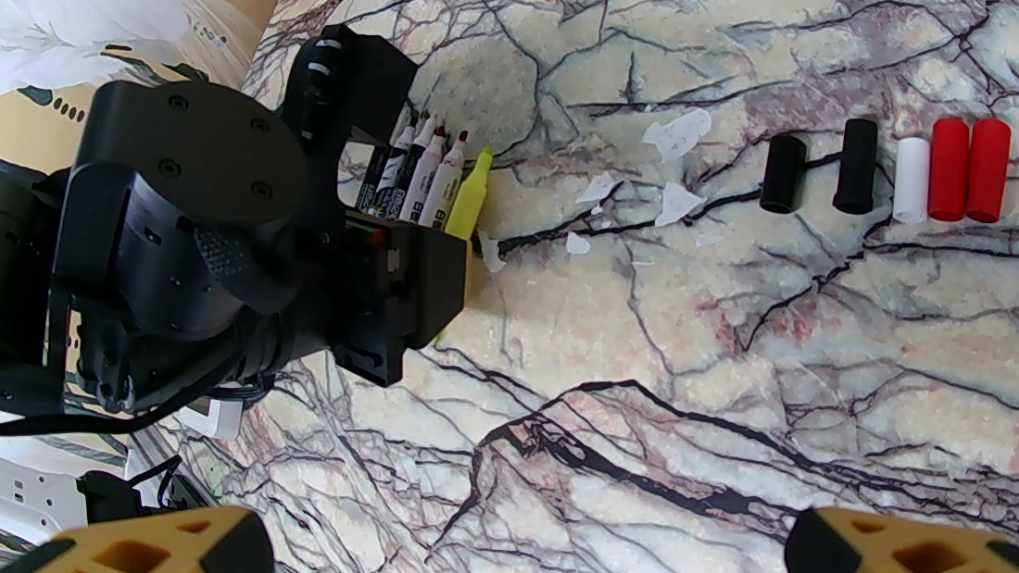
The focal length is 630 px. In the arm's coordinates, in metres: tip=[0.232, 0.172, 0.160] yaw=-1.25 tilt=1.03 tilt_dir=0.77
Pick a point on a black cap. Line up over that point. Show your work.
Black cap: at (788, 151)
Where the gripper would land: (791, 459)
Offset right in the picture ≈ 0.015 m
Offset up in the picture ≈ 0.126 m
Picture right, in the arm's axes = (cos(yaw), sin(yaw)) = (cos(-1.25), sin(-1.25)) = (0.315, -0.949)
Picture up, in the arm's axes = (-sin(yaw), cos(yaw)) = (0.949, 0.315)
Move = offset right × picture right + offset up × picture up = 0.015 × (0.315, -0.949) + 0.126 × (0.949, 0.315) = (0.124, 0.025) m
Target = tip + move = (0.232, 0.172) + (0.124, 0.025) = (0.356, 0.197) m
Distance to move = √(0.124² + 0.025²) = 0.126 m
Already lined up (within 0.02 m)? 0.126 ≥ 0.02, so no
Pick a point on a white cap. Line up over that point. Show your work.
White cap: at (912, 177)
Where the gripper would land: (791, 459)
Offset right in the picture ≈ 0.065 m
Offset up in the picture ≈ 0.098 m
Picture right, in the arm's axes = (cos(yaw), sin(yaw)) = (cos(-1.25), sin(-1.25)) = (0.315, -0.949)
Picture up, in the arm's axes = (-sin(yaw), cos(yaw)) = (0.949, 0.315)
Move = offset right × picture right + offset up × picture up = 0.065 × (0.315, -0.949) + 0.098 × (0.949, 0.315) = (0.113, -0.031) m
Target = tip + move = (0.232, 0.172) + (0.113, -0.031) = (0.345, 0.141) m
Distance to move = √(0.113² + (-0.031)²) = 0.117 m
Already lined up (within 0.02 m)? 0.117 ≥ 0.02, so no
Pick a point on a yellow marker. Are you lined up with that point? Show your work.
Yellow marker: at (471, 203)
Where the gripper would land: (791, 459)
Offset right in the picture ≈ -0.162 m
Offset up in the picture ≈ 0.149 m
Picture right, in the arm's axes = (cos(yaw), sin(yaw)) = (cos(-1.25), sin(-1.25)) = (0.315, -0.949)
Picture up, in the arm's axes = (-sin(yaw), cos(yaw)) = (0.949, 0.315)
Move = offset right × picture right + offset up × picture up = -0.162 × (0.315, -0.949) + 0.149 × (0.949, 0.315) = (0.090, 0.201) m
Target = tip + move = (0.232, 0.172) + (0.090, 0.201) = (0.322, 0.373) m
Distance to move = √(0.090² + 0.201²) = 0.220 m
Lined up (within 0.02 m)? 0.220 ≥ 0.02, so no
